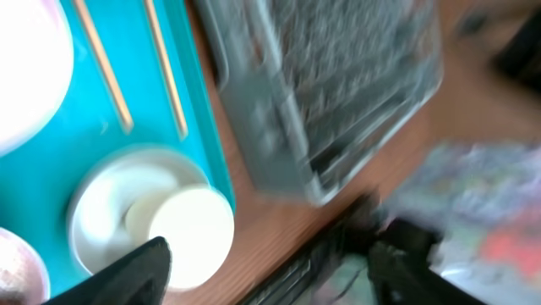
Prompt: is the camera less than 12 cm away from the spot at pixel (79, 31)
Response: No

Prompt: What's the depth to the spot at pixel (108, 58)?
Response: It's about 25.2 cm away.

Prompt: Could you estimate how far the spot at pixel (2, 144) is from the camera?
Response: 19.3 cm or so.

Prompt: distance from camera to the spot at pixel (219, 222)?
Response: The depth is 23.8 cm.

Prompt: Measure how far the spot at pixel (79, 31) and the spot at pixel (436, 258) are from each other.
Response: Somewhere around 48.6 cm.

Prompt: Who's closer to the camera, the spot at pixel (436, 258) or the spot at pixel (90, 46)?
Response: The spot at pixel (90, 46) is in front.

